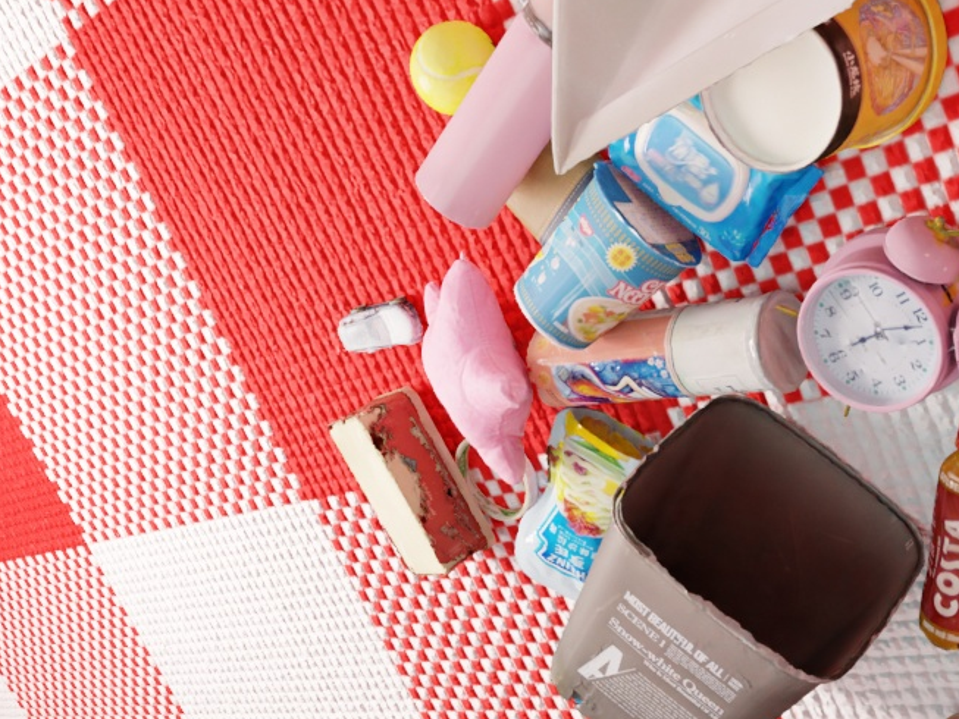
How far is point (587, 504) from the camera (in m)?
1.108
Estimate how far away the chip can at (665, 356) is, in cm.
99.2
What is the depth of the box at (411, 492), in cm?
122.9
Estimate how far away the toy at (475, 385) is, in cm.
108.4
